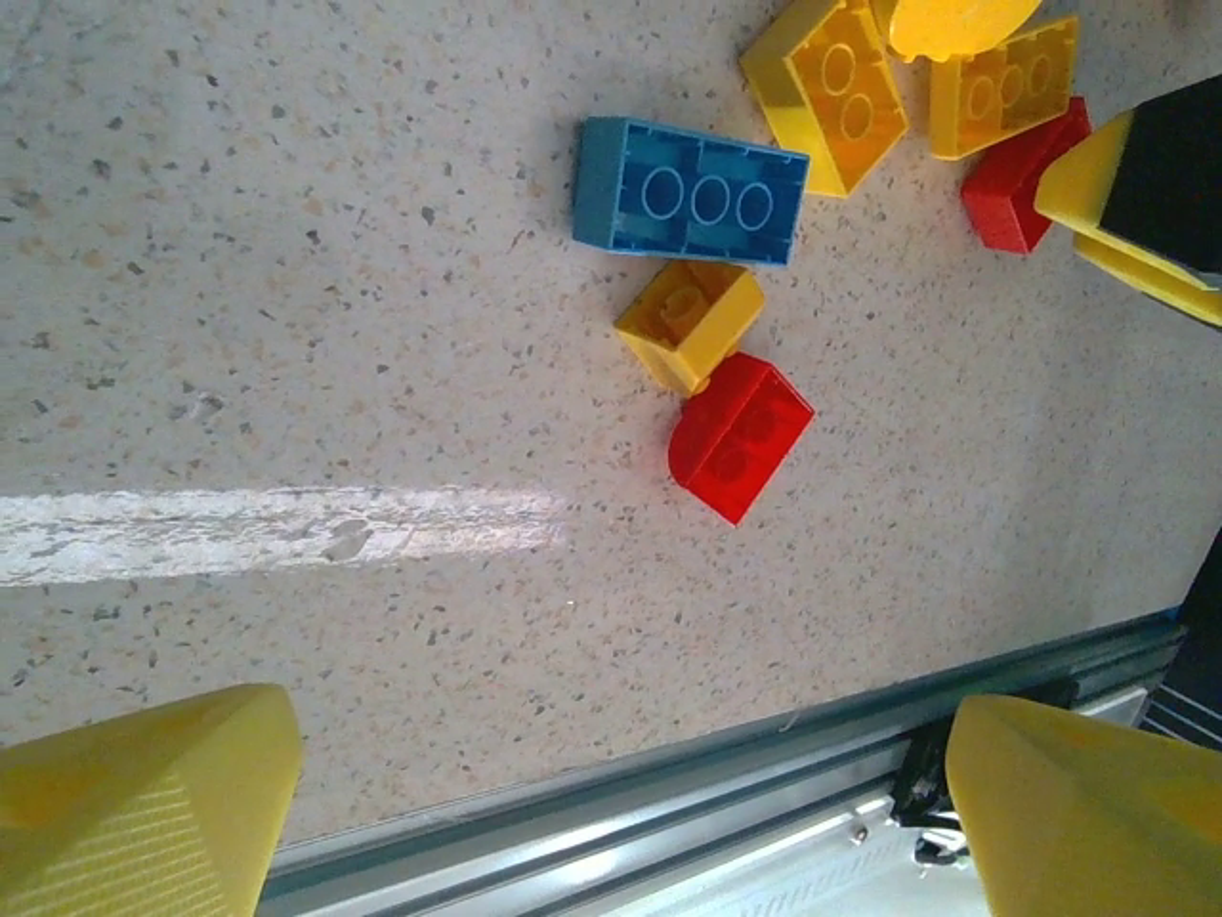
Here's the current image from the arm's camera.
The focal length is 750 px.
1. I'd like to know the width of the blue brick seen at (686, 191).
[A] 6.8 centimeters
[B] 10.0 centimeters
[C] 3.1 centimeters
[D] 4.6 centimeters
C
2. How far does the blue brick seen at (686, 191) lie from the point of view of this shot?
[A] 9.4 centimeters
[B] 19.5 centimeters
B
3. What's the distance from my viewpoint to the metal rail seen at (764, 805)?
[A] 21.8 centimeters
[B] 38.1 centimeters
B
